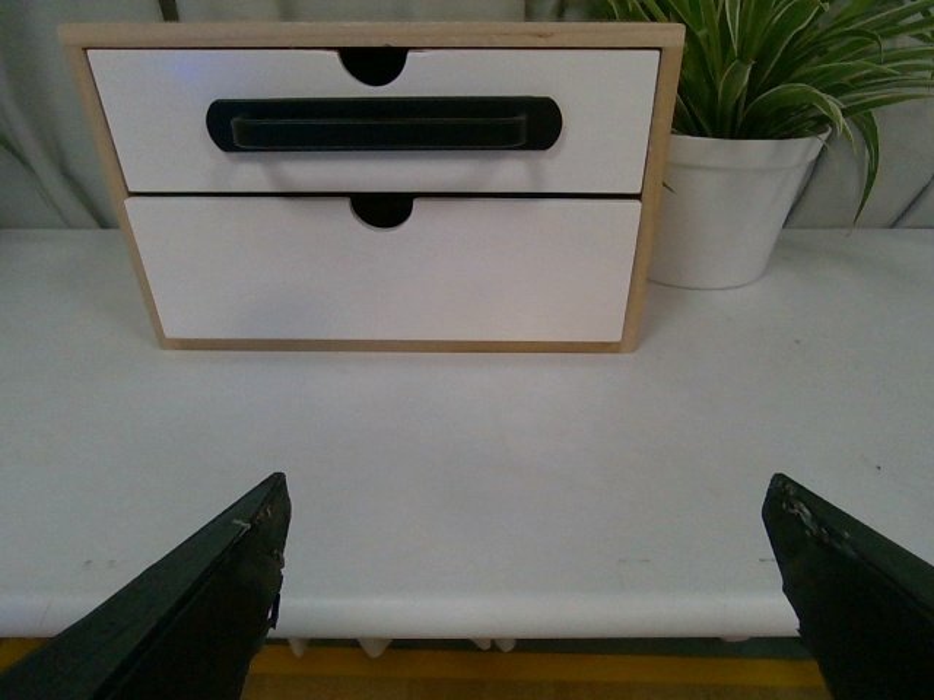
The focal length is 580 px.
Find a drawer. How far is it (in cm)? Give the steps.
Pixel: (260, 269)
Edges: (144, 268), (630, 270)
Span in the image = sqrt((630 - 144)^2 + (270 - 268)^2) = 486 px
True span: about 32.3 cm
Depth = focal length * true span / span in the image = 580 * 32.3 / 486 = 38.5 cm
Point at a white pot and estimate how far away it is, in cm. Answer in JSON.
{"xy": [727, 197], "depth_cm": 46.4}
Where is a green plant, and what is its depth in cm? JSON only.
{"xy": [774, 69], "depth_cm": 43.4}
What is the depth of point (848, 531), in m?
0.082
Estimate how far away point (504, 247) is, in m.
0.374
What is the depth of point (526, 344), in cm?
41.8
